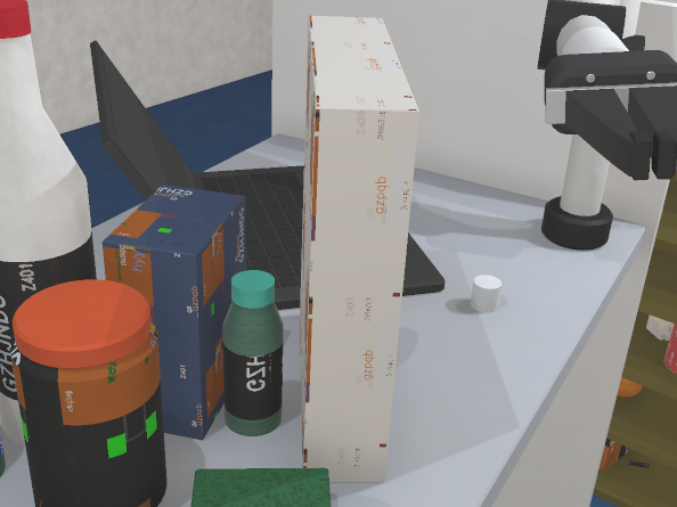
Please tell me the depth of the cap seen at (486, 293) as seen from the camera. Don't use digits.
seventy-nine centimetres
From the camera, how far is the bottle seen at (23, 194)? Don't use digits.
fifty-two centimetres
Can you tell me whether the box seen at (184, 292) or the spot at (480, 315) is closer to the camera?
the box seen at (184, 292)
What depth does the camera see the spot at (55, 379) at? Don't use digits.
forty-eight centimetres
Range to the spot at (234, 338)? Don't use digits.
sixty centimetres
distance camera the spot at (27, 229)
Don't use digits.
fifty-three centimetres
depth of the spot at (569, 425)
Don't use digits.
one hundred fourteen centimetres
